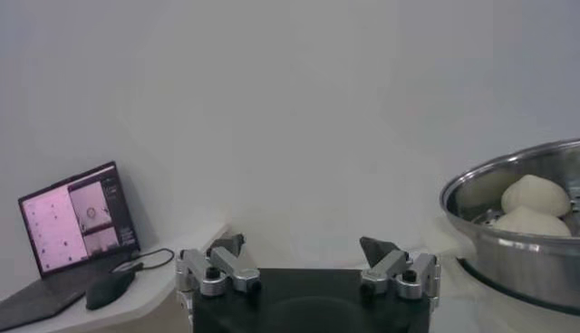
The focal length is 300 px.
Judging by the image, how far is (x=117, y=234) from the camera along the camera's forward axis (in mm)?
806

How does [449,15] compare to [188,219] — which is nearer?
[449,15]

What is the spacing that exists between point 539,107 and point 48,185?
1.27m

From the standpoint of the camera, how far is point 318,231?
750mm

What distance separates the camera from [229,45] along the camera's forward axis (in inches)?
27.99

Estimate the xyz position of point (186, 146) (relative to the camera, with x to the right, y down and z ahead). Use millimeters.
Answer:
(-274, -56, 775)

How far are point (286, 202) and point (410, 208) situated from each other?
0.976ft

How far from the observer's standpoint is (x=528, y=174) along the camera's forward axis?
0.44m

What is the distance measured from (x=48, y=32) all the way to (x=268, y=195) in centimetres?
73.7

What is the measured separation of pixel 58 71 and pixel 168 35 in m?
0.34

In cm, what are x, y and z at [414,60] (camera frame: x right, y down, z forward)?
(26.5, -23.2, 63.8)

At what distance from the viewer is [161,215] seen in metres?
0.82

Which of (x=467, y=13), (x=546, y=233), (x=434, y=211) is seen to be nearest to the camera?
(x=546, y=233)

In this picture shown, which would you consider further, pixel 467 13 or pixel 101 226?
pixel 101 226

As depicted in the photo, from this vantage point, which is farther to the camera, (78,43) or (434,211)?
(78,43)

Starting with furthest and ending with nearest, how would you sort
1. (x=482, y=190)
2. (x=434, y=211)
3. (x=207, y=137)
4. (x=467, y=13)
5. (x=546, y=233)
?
(x=207, y=137)
(x=434, y=211)
(x=467, y=13)
(x=482, y=190)
(x=546, y=233)

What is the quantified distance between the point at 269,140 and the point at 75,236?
627mm

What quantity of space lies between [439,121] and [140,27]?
757 mm

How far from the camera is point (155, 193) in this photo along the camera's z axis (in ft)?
2.67

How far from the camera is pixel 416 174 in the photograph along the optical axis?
68.3cm

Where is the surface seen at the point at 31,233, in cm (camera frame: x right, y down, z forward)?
(-77.4, 19.4, 87.8)

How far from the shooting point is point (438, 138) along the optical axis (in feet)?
2.16

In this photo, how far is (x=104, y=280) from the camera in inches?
21.51
